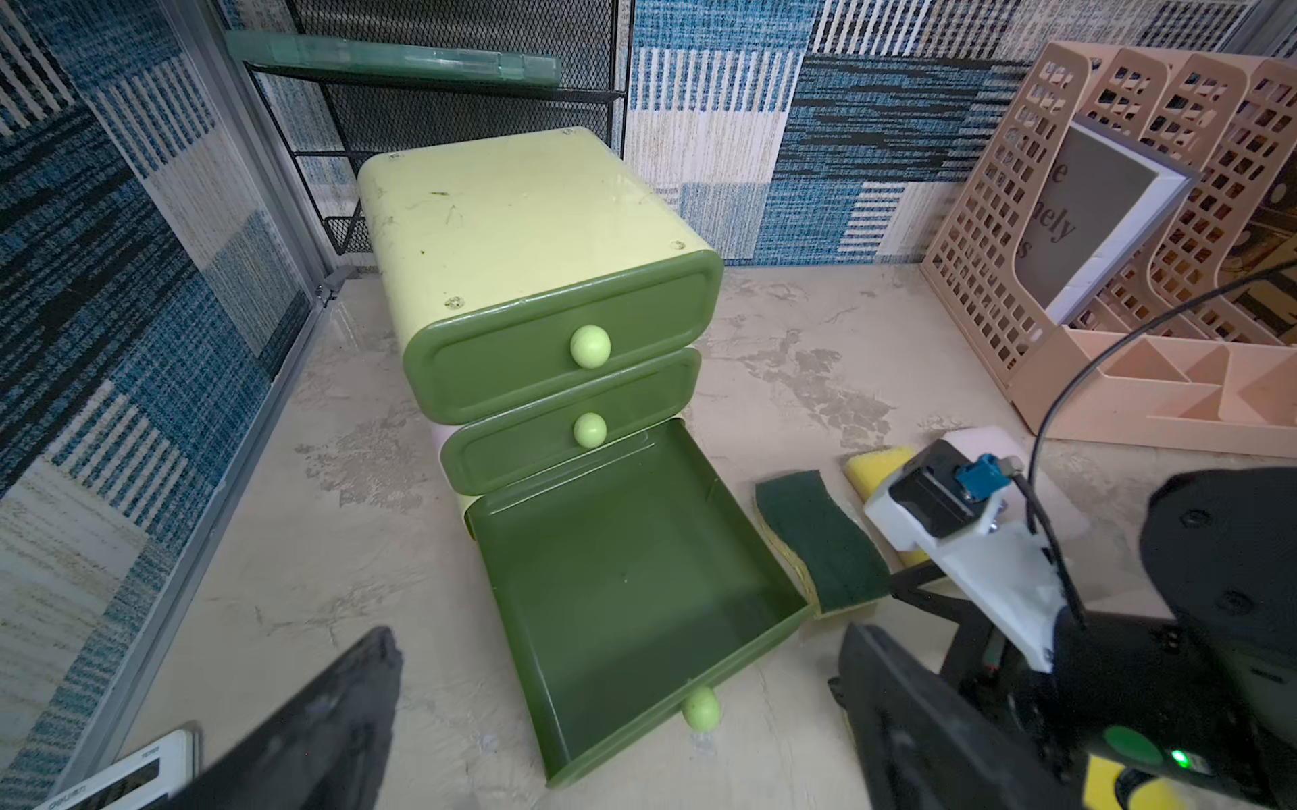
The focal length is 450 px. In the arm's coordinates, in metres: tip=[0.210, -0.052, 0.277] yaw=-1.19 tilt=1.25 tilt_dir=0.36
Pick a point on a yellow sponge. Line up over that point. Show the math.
Yellow sponge: at (867, 470)
Where the gripper would land: (601, 798)
Gap right in the image ≈ 0.247 m
Gap up in the image ≈ 0.229 m
Image right, in the arm's axes = (cos(yaw), sin(yaw)) = (cos(-1.19), sin(-1.19)) = (0.372, -0.928)
Image up, in the arm's axes = (-sin(yaw), cos(yaw)) = (0.928, 0.372)
Move = gap right × image right + gap up × image up = 0.247 × (0.372, -0.928) + 0.229 × (0.928, 0.372) = (0.304, -0.144) m
Target = tip + move = (0.210, -0.052) + (0.304, -0.144) = (0.514, -0.196) m
Distance to move = √(0.304² + (-0.144)²) = 0.336 m
Lined up before moving (within 0.02 m)? 0.336 ≥ 0.02, so no
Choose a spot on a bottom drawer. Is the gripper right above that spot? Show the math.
Bottom drawer: at (646, 595)
Where the gripper would land: (601, 798)
Gap right in the image ≈ 0.031 m
Gap up in the image ≈ 0.117 m
Image right, in the arm's axes = (cos(yaw), sin(yaw)) = (cos(-1.19), sin(-1.19)) = (0.372, -0.928)
Image up, in the arm's axes = (-sin(yaw), cos(yaw)) = (0.928, 0.372)
Move = gap right × image right + gap up × image up = 0.031 × (0.372, -0.928) + 0.117 × (0.928, 0.372) = (0.120, 0.015) m
Target = tip + move = (0.210, -0.052) + (0.120, 0.015) = (0.330, -0.037) m
Distance to move = √(0.120² + 0.015²) = 0.121 m
Lined up (within 0.02 m)? 0.121 ≥ 0.02, so no
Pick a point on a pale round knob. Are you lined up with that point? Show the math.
Pale round knob: at (592, 344)
Where the gripper would land: (601, 798)
Gap right in the image ≈ -0.017 m
Gap up in the image ≈ 0.179 m
Image right, in the arm's axes = (cos(yaw), sin(yaw)) = (cos(-1.19), sin(-1.19)) = (0.372, -0.928)
Image up, in the arm's axes = (-sin(yaw), cos(yaw)) = (0.928, 0.372)
Move = gap right × image right + gap up × image up = -0.017 × (0.372, -0.928) + 0.179 × (0.928, 0.372) = (0.160, 0.082) m
Target = tip + move = (0.210, -0.052) + (0.160, 0.082) = (0.370, 0.030) m
Distance to move = √(0.160² + 0.082²) = 0.180 m
Lined up (within 0.02 m)? 0.180 ≥ 0.02, so no
